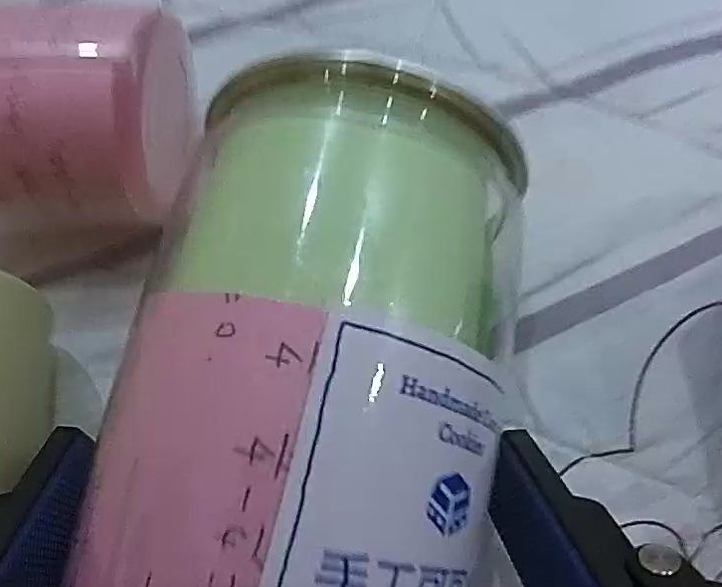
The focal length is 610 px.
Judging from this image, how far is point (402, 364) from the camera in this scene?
0.272ft

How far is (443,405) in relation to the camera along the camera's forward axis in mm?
85

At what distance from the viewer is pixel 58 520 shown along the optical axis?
8.5 cm

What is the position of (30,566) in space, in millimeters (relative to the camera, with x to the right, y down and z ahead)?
(-46, 40, 72)

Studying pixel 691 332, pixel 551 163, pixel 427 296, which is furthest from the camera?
pixel 551 163

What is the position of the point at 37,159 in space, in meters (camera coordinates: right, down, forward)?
(-0.069, -0.029, 0.117)

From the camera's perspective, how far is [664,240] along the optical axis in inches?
5.69

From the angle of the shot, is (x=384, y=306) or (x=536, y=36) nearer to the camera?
(x=384, y=306)

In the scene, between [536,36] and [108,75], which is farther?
[536,36]

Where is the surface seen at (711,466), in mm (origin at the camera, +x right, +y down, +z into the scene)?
(83, 40, 123)

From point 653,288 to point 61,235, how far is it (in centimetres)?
15.8

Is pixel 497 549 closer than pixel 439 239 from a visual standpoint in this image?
No

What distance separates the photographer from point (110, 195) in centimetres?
12.8

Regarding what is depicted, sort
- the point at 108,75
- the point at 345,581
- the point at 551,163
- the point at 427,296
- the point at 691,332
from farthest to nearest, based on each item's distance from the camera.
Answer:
1. the point at 551,163
2. the point at 691,332
3. the point at 108,75
4. the point at 427,296
5. the point at 345,581

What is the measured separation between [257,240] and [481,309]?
0.037m

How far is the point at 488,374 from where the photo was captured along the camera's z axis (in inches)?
3.76

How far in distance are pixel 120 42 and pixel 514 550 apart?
12.6 cm

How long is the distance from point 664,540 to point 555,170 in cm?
9.6

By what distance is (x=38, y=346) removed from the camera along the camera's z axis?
0.115 meters

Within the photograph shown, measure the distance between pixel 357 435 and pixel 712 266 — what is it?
115 millimetres

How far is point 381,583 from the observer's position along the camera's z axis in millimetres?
69

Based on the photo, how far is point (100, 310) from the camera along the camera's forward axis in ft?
0.484
